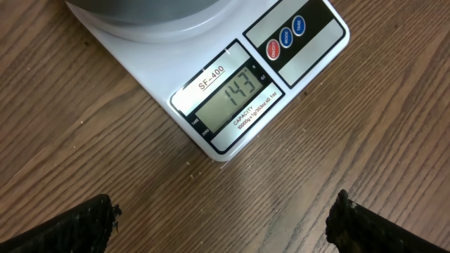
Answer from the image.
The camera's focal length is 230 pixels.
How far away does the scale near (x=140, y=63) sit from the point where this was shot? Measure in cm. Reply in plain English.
It's about 16.1 centimetres away.
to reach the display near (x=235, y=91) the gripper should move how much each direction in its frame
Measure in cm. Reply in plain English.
That's 0.8 centimetres to the right, 2.2 centimetres up and 9.1 centimetres forward.
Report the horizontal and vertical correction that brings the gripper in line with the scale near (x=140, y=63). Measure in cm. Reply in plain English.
Translate 6.0 centimetres to the left and 4.2 centimetres up.
